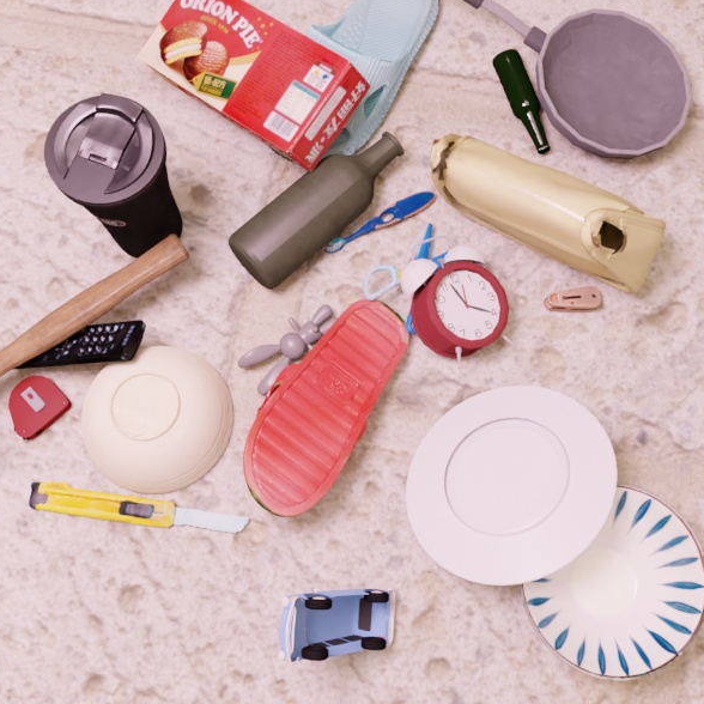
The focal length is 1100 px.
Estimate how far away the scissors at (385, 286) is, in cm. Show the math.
Edge pixels: (431, 222), (370, 299)
Real size parallel to the image plane: about 10.3 cm
Size in pixels = sqrt((431 - 370)^2 + (299 - 222)^2) = 98 px
Depth = focal length * real size / size in pixels = 1100 * 10.3 / 98 = 115.6 cm
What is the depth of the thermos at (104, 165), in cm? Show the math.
Edge pixels: (79, 101), (155, 245)
Real size parallel to the image plane: about 15.9 cm
Size in pixels = sqrt((155 - 79)^2 + (245 - 101)^2) = 163 px
Depth = focal length * real size / size in pixels = 1100 * 15.9 / 163 = 107.3 cm
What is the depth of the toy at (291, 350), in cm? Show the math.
Edge pixels: (333, 310), (257, 389)
Real size parallel to the image plane: about 11.3 cm
Size in pixels = sqrt((333 - 257)^2 + (389 - 310)^2) = 110 px
Depth = focal length * real size / size in pixels = 1100 * 11.3 / 110 = 113.0 cm
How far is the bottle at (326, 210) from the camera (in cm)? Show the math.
Edge pixels: (243, 267), (397, 140)
Real size parallel to the image plane: about 20.9 cm
Size in pixels = sqrt((397 - 243)^2 + (267 - 140)^2) = 200 px
Depth = focal length * real size / size in pixels = 1100 * 20.9 / 200 = 115.0 cm
